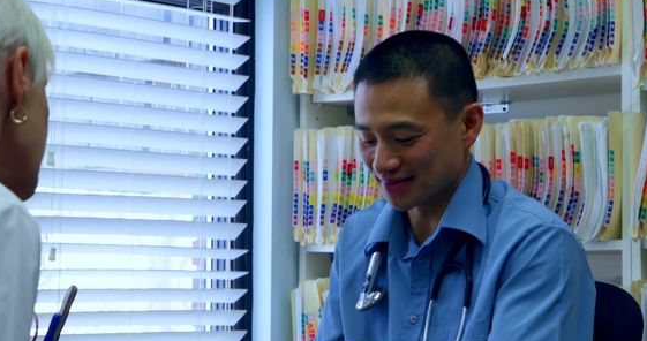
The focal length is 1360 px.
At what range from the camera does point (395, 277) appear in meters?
2.41

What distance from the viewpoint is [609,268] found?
3351mm

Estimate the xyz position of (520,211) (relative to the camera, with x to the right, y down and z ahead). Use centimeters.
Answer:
(33, 7, 227)

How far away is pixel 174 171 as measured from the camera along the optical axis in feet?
11.5

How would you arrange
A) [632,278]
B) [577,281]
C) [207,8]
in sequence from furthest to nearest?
1. [207,8]
2. [632,278]
3. [577,281]

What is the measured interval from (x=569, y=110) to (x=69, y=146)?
1.24 metres

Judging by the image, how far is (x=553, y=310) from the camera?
209cm

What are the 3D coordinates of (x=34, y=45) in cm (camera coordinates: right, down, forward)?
(-29, -12, 134)

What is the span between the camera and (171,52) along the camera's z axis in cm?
349

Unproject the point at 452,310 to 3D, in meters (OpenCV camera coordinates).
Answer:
(0.22, 0.23, 2.30)

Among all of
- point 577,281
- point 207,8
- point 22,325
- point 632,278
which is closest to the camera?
point 22,325

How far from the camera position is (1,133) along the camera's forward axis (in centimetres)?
134

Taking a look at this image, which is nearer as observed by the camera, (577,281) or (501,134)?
(577,281)

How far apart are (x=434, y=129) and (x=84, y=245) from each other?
1.18 meters

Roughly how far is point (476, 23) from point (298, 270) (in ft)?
2.83

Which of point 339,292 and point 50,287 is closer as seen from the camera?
point 339,292

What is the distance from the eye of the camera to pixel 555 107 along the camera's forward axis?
3473 millimetres

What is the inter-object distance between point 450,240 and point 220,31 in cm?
150

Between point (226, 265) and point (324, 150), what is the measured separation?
0.45 metres

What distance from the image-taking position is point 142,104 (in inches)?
136

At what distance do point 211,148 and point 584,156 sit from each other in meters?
1.02

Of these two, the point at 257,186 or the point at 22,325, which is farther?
the point at 257,186

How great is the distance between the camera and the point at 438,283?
232 centimetres
